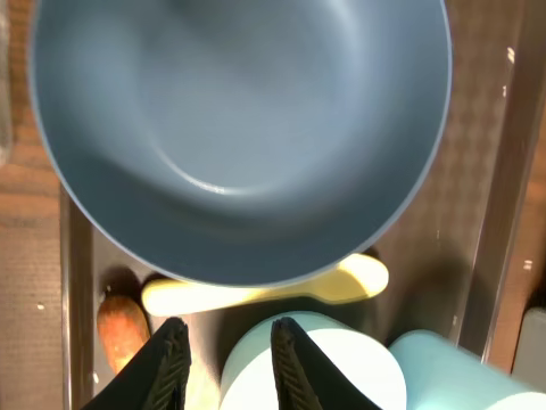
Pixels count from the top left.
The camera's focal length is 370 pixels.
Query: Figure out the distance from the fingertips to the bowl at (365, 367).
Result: 6.5 inches
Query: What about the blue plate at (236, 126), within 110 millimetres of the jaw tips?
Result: nope
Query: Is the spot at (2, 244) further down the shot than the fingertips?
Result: nope
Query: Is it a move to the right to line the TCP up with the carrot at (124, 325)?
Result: nope
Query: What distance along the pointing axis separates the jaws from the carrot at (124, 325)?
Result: 3.3 inches
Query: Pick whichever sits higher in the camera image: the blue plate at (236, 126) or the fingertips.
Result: the blue plate at (236, 126)
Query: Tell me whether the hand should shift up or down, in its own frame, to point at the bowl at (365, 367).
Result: down
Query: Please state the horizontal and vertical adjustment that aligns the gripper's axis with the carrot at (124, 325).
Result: left by 2.2 inches and down by 3.1 inches
